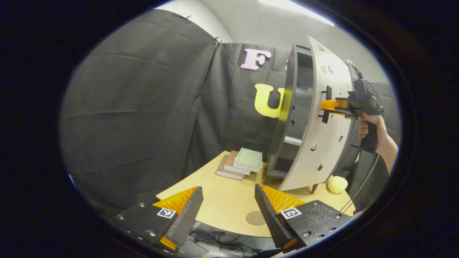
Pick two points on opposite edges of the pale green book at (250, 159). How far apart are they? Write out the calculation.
True span ≈ 18.3 cm
Edge pixels: (236, 156), (262, 163)
Span in pixels = √((262 − 236)² + (163 − 156)²) = 27 px
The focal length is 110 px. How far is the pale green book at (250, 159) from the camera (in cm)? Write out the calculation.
Depth = focal length × true span ÷ span in pixels = 110 × 18.3 ÷ 27 = 74.6 cm
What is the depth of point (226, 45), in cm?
116.0
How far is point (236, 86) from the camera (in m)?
1.160
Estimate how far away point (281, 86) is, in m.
1.033
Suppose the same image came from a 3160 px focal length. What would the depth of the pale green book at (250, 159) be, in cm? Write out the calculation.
Depth = focal length × true span ÷ span in pixels = 3160 × 18.3 ÷ 27 = 2141.8 cm
